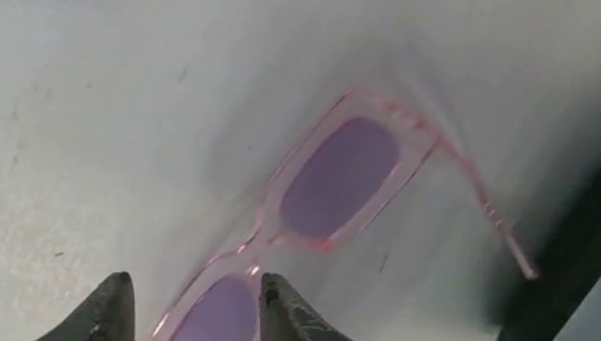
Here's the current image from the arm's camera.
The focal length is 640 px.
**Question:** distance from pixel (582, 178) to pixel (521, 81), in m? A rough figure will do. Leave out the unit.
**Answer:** 0.09

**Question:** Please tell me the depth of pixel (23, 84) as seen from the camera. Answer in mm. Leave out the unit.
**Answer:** 186

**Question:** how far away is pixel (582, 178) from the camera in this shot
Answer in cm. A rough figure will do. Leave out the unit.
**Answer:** 36

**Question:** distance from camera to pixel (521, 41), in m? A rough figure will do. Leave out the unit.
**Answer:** 0.29

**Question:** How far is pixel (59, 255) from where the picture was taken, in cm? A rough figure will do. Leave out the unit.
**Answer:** 22

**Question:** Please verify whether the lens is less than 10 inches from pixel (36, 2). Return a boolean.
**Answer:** True

